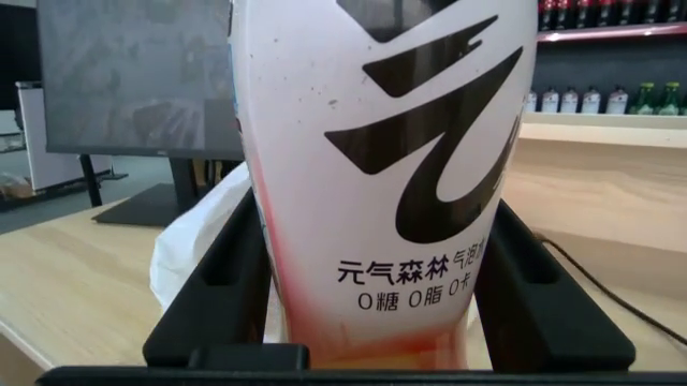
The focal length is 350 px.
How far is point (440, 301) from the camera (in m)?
0.09
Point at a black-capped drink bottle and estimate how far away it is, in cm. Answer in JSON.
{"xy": [380, 107], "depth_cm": 6.2}
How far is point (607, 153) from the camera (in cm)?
48.7
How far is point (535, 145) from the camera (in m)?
0.52
